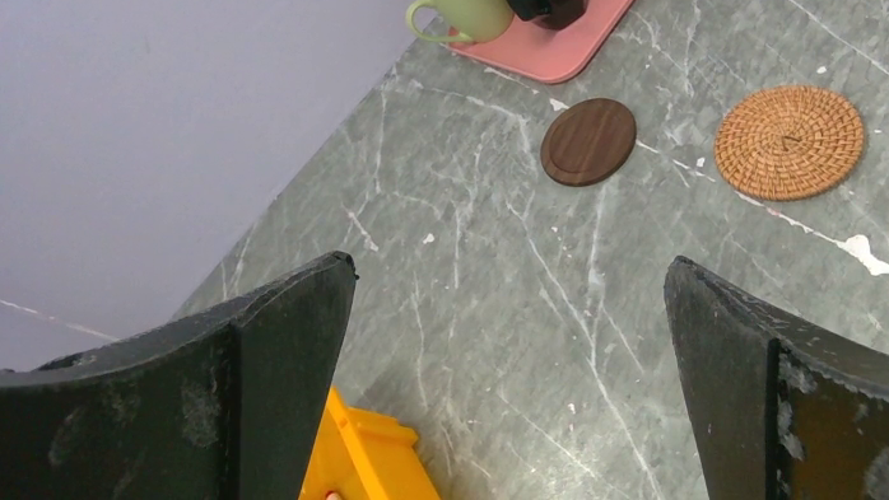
Of the dark brown coaster at <587, 143> and the pink tray, which sits deeper in the scene? Answer in a sentence.
Answer:
As for the dark brown coaster at <587, 143> and the pink tray, the farther away is the pink tray.
Before I do anything, I need to know how wide the dark brown coaster at <587, 143> is. I need it in cm. Answer in a sentence.
Answer:
Measured across, the dark brown coaster at <587, 143> comes to 8.8 cm.
please estimate depth for the yellow bin
I need it in cm. Answer in a sentence.
Answer:
Relative to the camera, the yellow bin sits at a depth of 34.3 cm.
